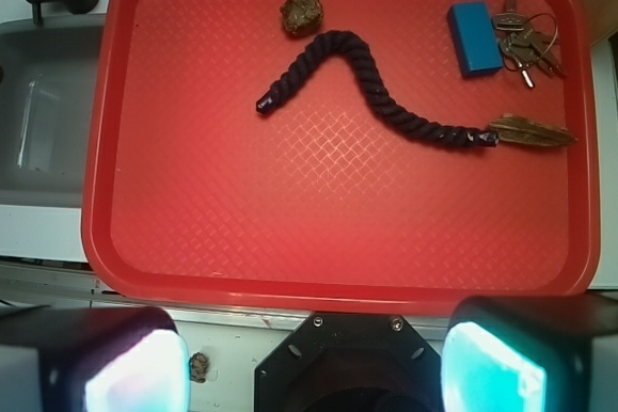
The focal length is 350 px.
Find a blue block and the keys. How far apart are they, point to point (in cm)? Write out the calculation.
Blue block: at (475, 37), depth ≈ 27.9 cm
Keys: at (527, 42), depth ≈ 28.5 cm
Difference across the image ≈ 5.0 cm
Depth difference = 28.5 − 27.9 = 0.6 cm
Straight-line distance = √(difference across the image² + depth difference²) = √(5.0² + 0.6²) = 5.0 cm
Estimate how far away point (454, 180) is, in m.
0.28
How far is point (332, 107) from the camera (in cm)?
29.1
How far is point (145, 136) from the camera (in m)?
0.29
